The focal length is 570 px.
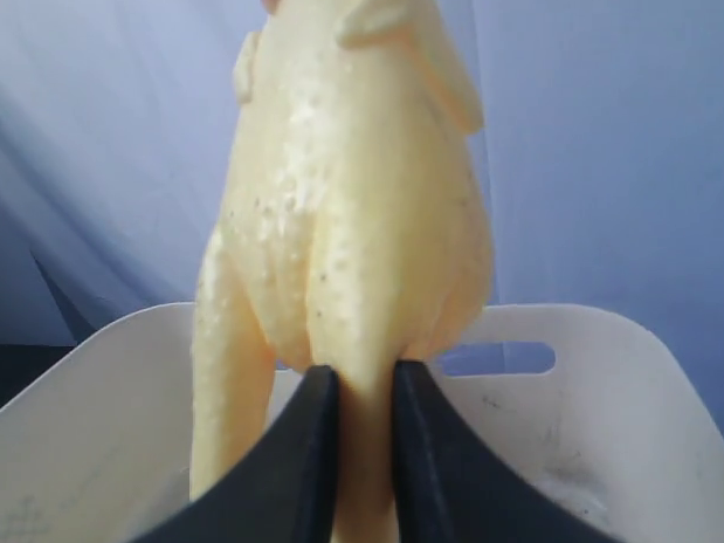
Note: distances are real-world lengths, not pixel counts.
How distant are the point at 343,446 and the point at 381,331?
0.073 ft

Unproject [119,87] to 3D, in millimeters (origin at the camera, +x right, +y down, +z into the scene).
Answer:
(-233, -178, 555)

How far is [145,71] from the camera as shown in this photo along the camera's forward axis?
537 mm

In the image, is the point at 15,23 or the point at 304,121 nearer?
the point at 304,121

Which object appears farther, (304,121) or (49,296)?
(49,296)

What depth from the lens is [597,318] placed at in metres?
0.348

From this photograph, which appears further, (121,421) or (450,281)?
(121,421)

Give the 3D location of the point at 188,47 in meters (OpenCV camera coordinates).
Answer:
(-0.154, -0.199, 0.510)

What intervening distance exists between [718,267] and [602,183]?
123mm

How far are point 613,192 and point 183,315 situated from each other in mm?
361

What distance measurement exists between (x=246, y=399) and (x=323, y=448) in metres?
0.075

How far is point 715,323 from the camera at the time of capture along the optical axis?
515 millimetres

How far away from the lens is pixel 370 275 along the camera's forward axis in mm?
114

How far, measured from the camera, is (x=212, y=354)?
15.2cm

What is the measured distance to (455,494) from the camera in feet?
0.235

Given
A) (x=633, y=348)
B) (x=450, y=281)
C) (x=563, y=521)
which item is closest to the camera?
(x=563, y=521)

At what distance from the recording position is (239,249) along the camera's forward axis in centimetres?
13.9

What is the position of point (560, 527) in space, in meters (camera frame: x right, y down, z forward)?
(0.022, 0.028, 0.064)

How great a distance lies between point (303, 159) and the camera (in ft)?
0.406

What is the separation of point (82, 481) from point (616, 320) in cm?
36.8

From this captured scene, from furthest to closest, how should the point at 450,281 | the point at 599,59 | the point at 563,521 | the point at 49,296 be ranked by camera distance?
the point at 49,296 → the point at 599,59 → the point at 450,281 → the point at 563,521

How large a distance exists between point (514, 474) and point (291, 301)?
6.8 centimetres

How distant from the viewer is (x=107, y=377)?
0.429 meters
